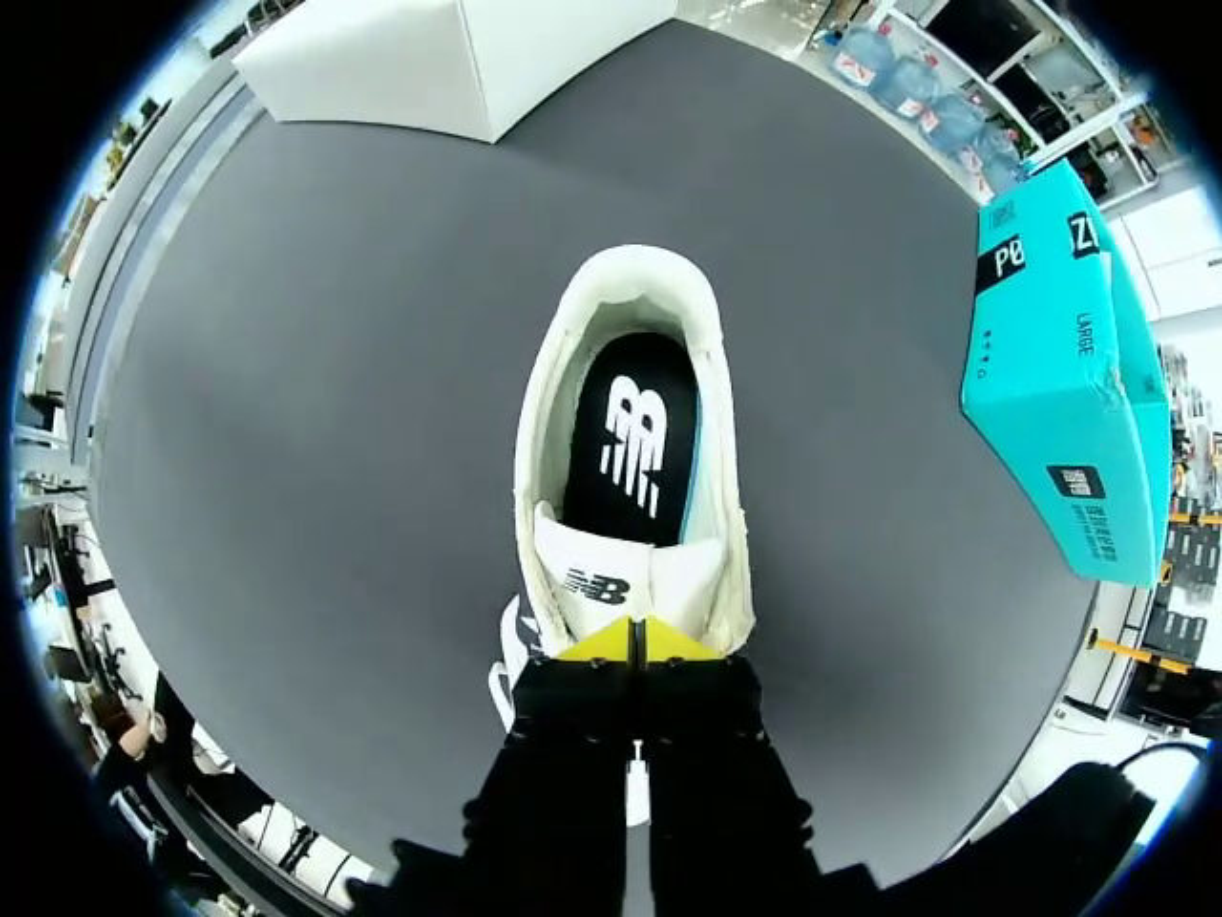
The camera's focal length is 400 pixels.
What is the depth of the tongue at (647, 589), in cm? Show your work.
True size ≈ 5.1 cm
Opposite edges: (545, 567), (711, 603)
Apparent size = √((711 − 545)² + (603 − 567)²) = 170 px
Depth = focal length × true size ÷ apparent size = 400 × 5.1 ÷ 170 = 12.0 cm
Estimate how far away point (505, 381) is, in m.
0.211
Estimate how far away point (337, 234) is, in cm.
19.5
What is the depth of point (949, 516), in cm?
24.4
